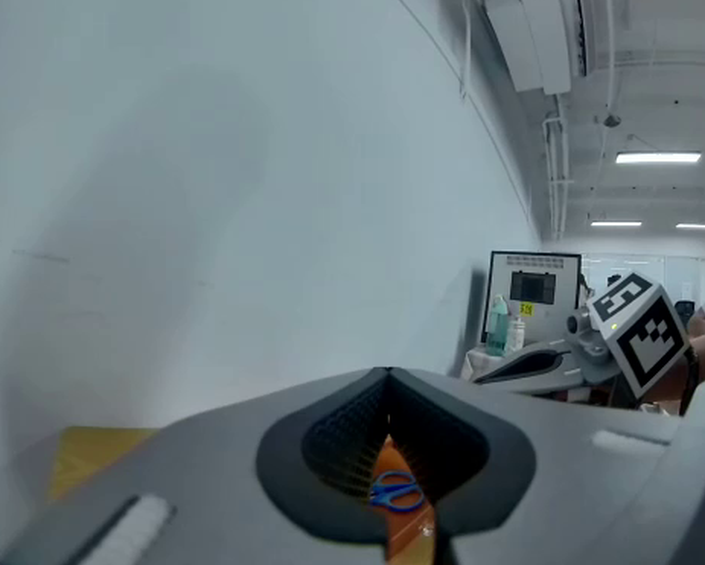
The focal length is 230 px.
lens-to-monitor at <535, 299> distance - 85.1 cm.
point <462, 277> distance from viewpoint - 102.9 cm.
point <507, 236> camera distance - 173.0 cm.
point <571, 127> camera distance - 204.6 cm.
